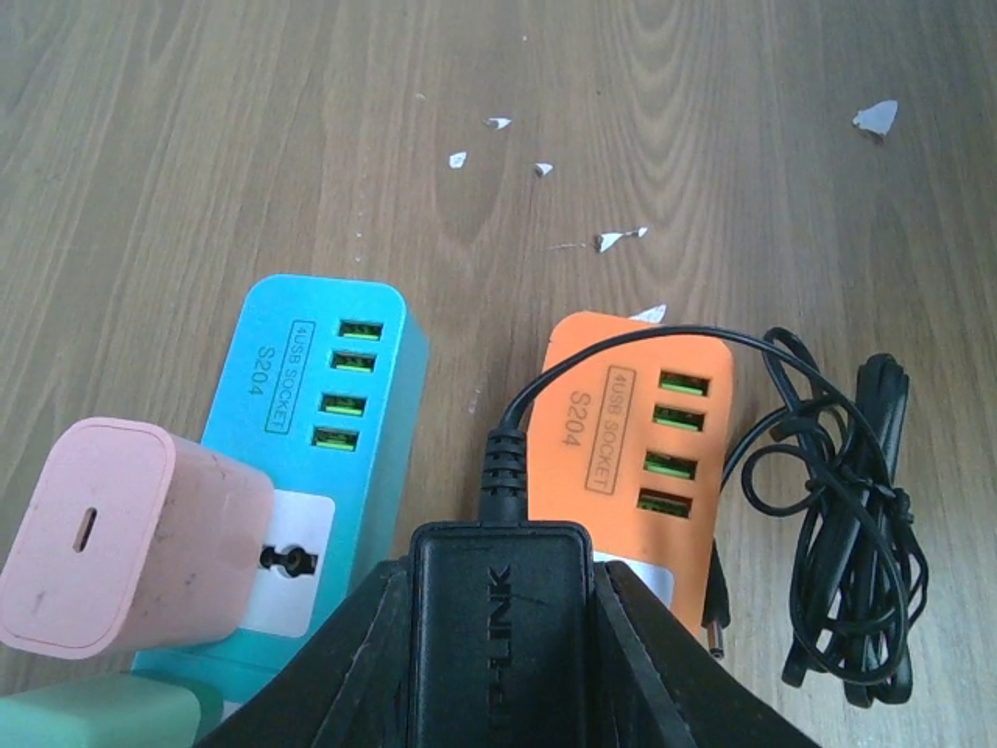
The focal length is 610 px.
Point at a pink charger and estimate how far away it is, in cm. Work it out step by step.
Location: (140, 541)
Opposite edges: (106, 654), (165, 432)
Size in pixels = sqrt((165 - 106)**2 + (654 - 432)**2) = 230 px
True size ~ 3.9 cm
Distance = focal length * true size / size in pixels = 610 * 3.9 / 230 = 10.3 cm
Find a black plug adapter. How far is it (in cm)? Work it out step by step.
Location: (500, 591)
Opposite edges: (412, 634), (589, 634)
Size in pixels = 589 - 412 = 177 px
True size ~ 2.3 cm
Distance = focal length * true size / size in pixels = 610 * 2.3 / 177 = 7.9 cm
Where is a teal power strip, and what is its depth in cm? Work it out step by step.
Location: (323, 374)
Opposite edges: (233, 701), (359, 282)
Size in pixels = sqrt((359 - 233)**2 + (701 - 282)**2) = 438 px
True size ~ 10.9 cm
Distance = focal length * true size / size in pixels = 610 * 10.9 / 438 = 15.2 cm
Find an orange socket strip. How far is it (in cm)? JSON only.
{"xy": [628, 432], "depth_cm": 15.2}
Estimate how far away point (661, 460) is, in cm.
15.1
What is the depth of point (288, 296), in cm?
17.4
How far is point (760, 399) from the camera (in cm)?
18.4
